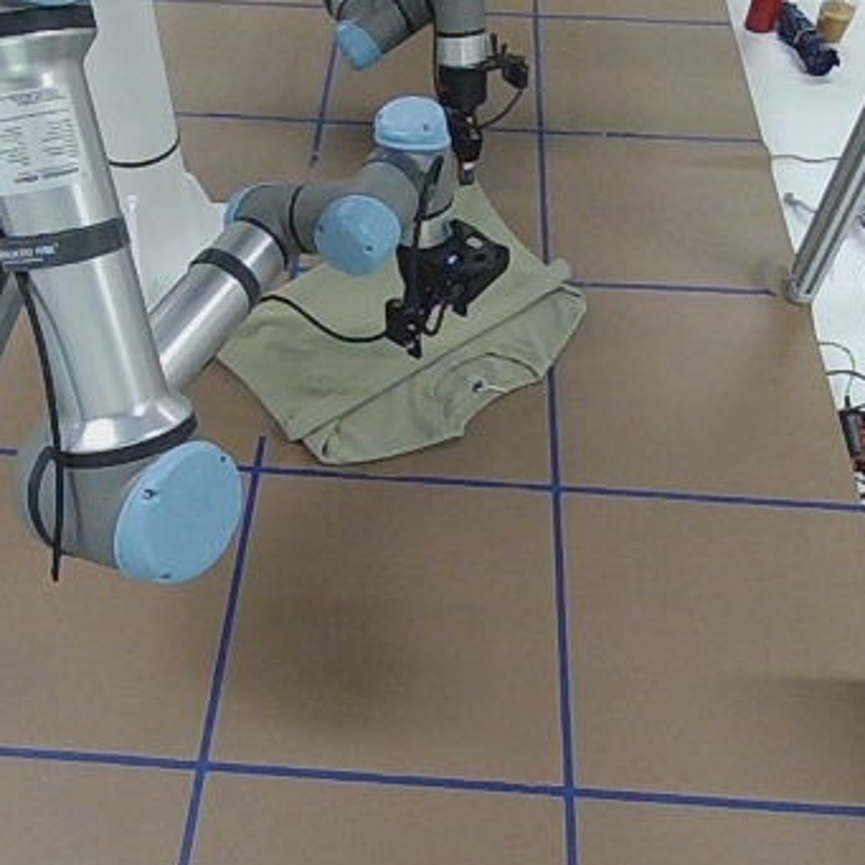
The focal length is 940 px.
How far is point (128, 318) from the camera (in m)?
0.690
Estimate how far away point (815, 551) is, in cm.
118.1
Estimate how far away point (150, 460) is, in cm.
70.8
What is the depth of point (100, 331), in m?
0.681
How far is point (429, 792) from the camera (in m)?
1.005
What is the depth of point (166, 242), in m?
1.392
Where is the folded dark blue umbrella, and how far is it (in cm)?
(795, 29), 202.5 cm
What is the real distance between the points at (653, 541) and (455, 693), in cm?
33.3
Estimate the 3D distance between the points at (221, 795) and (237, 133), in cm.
120.4
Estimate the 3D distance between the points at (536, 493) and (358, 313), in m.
0.401
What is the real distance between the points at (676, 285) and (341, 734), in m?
0.883
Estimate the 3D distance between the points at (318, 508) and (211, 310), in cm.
35.7
